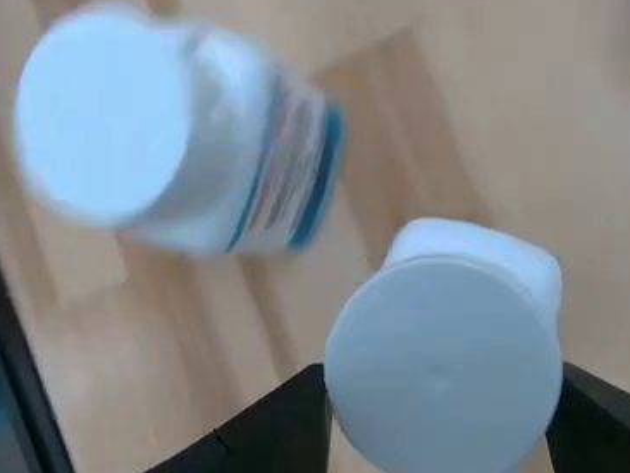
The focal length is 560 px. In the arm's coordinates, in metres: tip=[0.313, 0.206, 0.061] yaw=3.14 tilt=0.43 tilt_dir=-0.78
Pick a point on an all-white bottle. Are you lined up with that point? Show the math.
All-white bottle: at (443, 375)
Where the gripper would land: (443, 389)
Offset right in the picture ≈ 0.004 m
Offset up in the picture ≈ 0.006 m
Picture right, in the arm's axes = (cos(yaw), sin(yaw)) = (cos(3.14), sin(3.14)) = (-1.000, 0.002)
Picture up, in the arm's axes = (-sin(yaw), cos(yaw)) = (-0.002, -1.000)
Move = offset right · picture right + offset up · picture up = 0.004 · (-1.000, 0.002) + 0.006 · (-0.002, -1.000) = (-0.004, -0.006) m
Goal = tip + move = (0.313, 0.206) + (-0.004, -0.006) = (0.309, 0.200) m
Distance to move = √((-0.004)² + (-0.006)²) = 0.007 m
Lined up (within 0.02 m)? 0.007 < 0.02, so yes
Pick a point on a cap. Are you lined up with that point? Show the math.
Cap: at (345, 408)
Where the gripper would land: (443, 389)
Offset right in the picture ≈ -0.013 m
Offset up in the picture ≈ 0.000 m
Picture right, in the arm's axes = (cos(yaw), sin(yaw)) = (cos(3.14), sin(3.14)) = (-1.000, 0.002)
Picture up, in the arm's axes = (-sin(yaw), cos(yaw)) = (-0.002, -1.000)
Move = offset right · picture right + offset up · picture up = -0.013 · (-1.000, 0.002) + 0.000 · (-0.002, -1.000) = (0.013, 0.000) m
Goal = tip + move = (0.313, 0.206) + (0.013, 0.000) = (0.326, 0.206) m
Distance to move = √(0.013² + 0.000²) = 0.013 m
Lined up (within 0.02 m)? 0.013 < 0.02, so yes
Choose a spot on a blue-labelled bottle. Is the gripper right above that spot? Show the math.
Blue-labelled bottle: at (157, 135)
Where the gripper would land: (443, 389)
Offset right in the picture ≈ -0.049 m
Offset up in the picture ≈ 0.047 m
Picture right, in the arm's axes = (cos(yaw), sin(yaw)) = (cos(3.14), sin(3.14)) = (-1.000, 0.002)
Picture up, in the arm's axes = (-sin(yaw), cos(yaw)) = (-0.002, -1.000)
Move = offset right · picture right + offset up · picture up = -0.049 · (-1.000, 0.002) + 0.047 · (-0.002, -1.000) = (0.049, -0.047) m
Goal = tip + move = (0.313, 0.206) + (0.049, -0.047) = (0.362, 0.159) m
Distance to move = √(0.049² + (-0.047)²) = 0.068 m
Lined up (within 0.02 m)? 0.068 ≥ 0.02, so no
